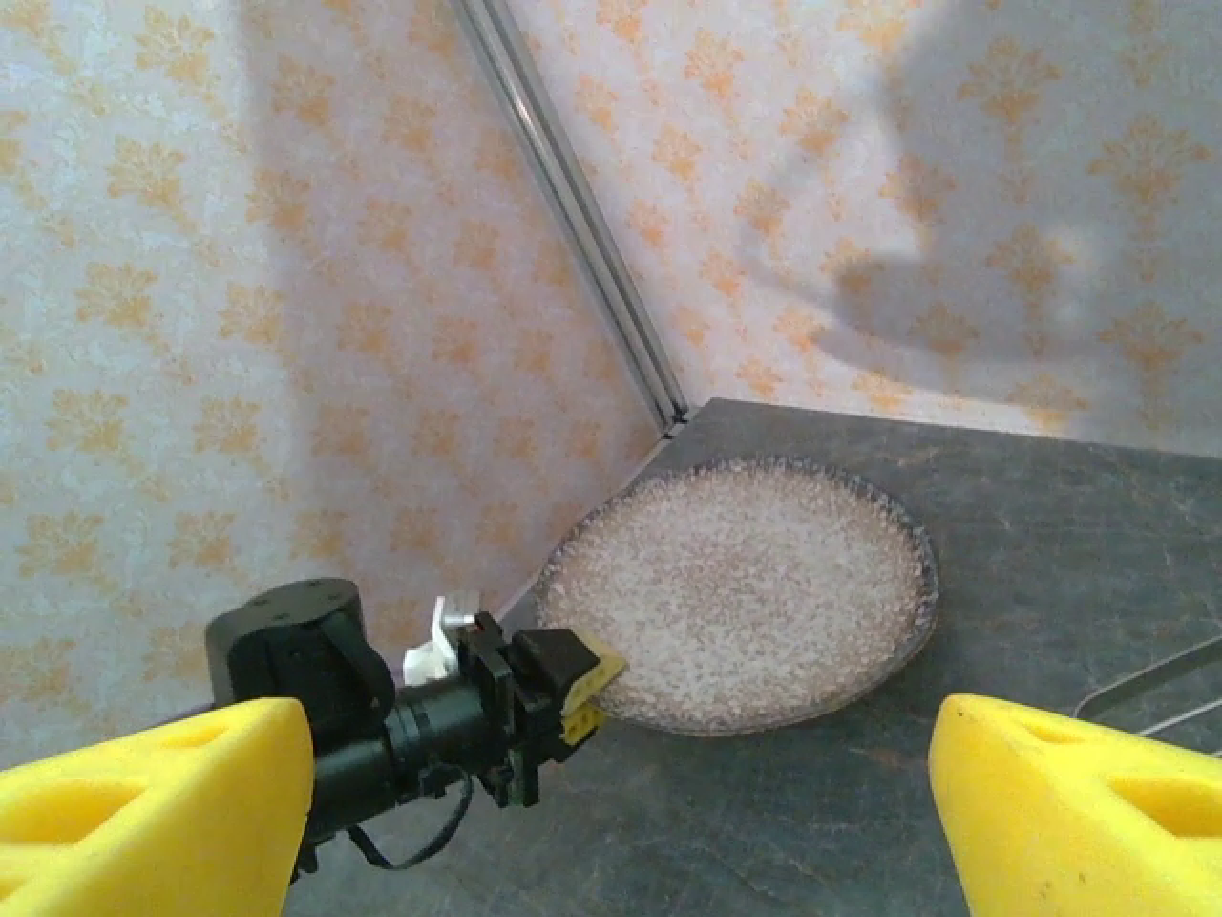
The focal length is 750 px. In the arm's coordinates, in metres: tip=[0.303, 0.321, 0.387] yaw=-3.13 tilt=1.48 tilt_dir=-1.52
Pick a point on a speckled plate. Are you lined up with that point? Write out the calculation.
Speckled plate: at (760, 591)
Going straight down, the gripper lands: below the image
Offset right in the image ≈ -0.019 m
Offset up in the image ≈ 0.326 m
Image right, in the arm's axes = (cos(yaw), sin(yaw)) = (cos(-3.13), sin(-3.13)) = (-1.000, -0.012)
Image up, in the arm's axes = (-sin(yaw), cos(yaw)) = (0.012, -1.000)
Move = offset right × image right + offset up × image up = -0.019 × (-1.000, -0.012) + 0.326 × (0.012, -1.000) = (0.023, -0.326) m
Target = tip + move = (0.303, 0.321) + (0.023, -0.326) = (0.326, -0.005) m
Distance to move = √(0.023² + (-0.326)²) = 0.327 m
Lined up (within 0.02 m)? 0.327 ≥ 0.02, so no
